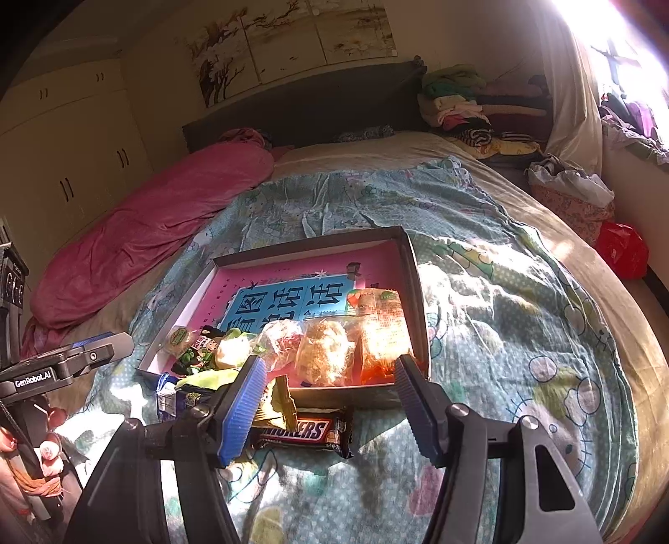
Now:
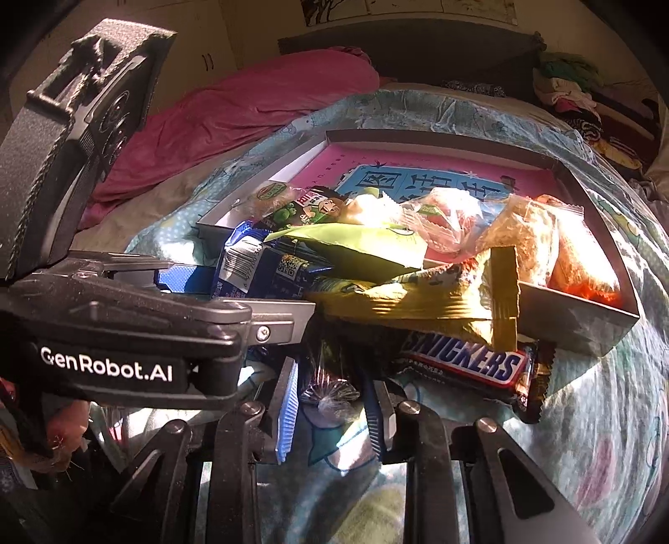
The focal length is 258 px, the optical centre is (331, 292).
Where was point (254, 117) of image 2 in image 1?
[163, 235]
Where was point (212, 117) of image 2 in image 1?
[129, 242]
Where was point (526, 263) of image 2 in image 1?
[321, 367]
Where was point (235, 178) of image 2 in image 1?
[156, 315]
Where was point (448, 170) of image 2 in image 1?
[302, 276]
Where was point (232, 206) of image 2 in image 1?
[157, 349]
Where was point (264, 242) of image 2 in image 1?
[176, 387]
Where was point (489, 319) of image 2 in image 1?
[280, 416]
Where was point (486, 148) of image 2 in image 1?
[335, 241]
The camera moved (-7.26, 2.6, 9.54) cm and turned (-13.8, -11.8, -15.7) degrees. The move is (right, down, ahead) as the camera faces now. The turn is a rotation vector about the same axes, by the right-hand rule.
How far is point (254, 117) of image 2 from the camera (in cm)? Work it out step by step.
Same point in image 1: (163, 235)
Lens distortion: too large to triangulate
Depth ≈ 51.9 cm
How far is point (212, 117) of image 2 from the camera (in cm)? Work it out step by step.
Same point in image 1: (129, 242)
Lens distortion: too large to triangulate
Depth ≈ 47.0 cm
